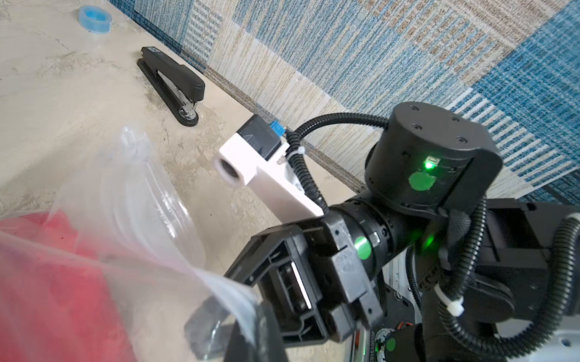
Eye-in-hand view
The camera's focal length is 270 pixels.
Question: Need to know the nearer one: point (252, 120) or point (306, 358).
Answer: point (252, 120)

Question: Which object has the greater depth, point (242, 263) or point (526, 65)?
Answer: point (526, 65)

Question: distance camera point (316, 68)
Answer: 50.9cm

